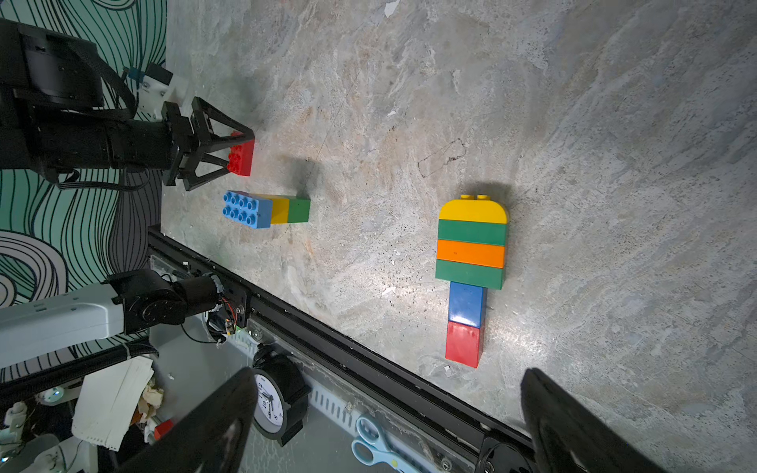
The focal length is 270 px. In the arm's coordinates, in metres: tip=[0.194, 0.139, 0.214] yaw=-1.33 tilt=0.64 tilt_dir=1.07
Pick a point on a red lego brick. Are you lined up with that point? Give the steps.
Red lego brick: pixel (463, 337)
Where the gripper would land if lowered vertically: (477, 283)
Error right in the image ~ -0.012 m
Error up in the image ~ -0.054 m
Image right, in the arm's axes = (cos(yaw), sin(yaw)) = (cos(-1.33), sin(-1.33)) = (0.238, -0.971)
Image up, in the arm's axes = (-sin(yaw), cos(yaw)) = (0.971, 0.238)
Move = error right * image right + error up * image up = -0.012 * (0.238, -0.971) + (-0.054) * (0.971, 0.238) = (-0.055, -0.001) m
Goal = tip + move = (0.194, 0.139) + (-0.055, -0.001) = (0.139, 0.138) m
Length of the move = sqrt((-0.055)**2 + (-0.001)**2) = 0.055 m
Lined up (within 0.02 m)? 0.055 >= 0.02, so no
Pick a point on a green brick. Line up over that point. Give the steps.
Green brick: pixel (482, 276)
Where the gripper would land if lowered vertically: (477, 283)
Error right in the image ~ 0.004 m
Error up in the image ~ 0.006 m
Image right, in the arm's axes = (cos(yaw), sin(yaw)) = (cos(-1.33), sin(-1.33)) = (0.238, -0.971)
Image up, in the arm's axes = (-sin(yaw), cos(yaw)) = (0.971, 0.238)
Move = error right * image right + error up * image up = 0.004 * (0.238, -0.971) + 0.006 * (0.971, 0.238) = (0.007, -0.002) m
Goal = tip + move = (0.194, 0.139) + (0.007, -0.002) = (0.201, 0.137) m
Length of the move = sqrt(0.007**2 + (-0.002)**2) = 0.007 m
Lined up before moving (within 0.02 m)? 0.007 < 0.02, so yes
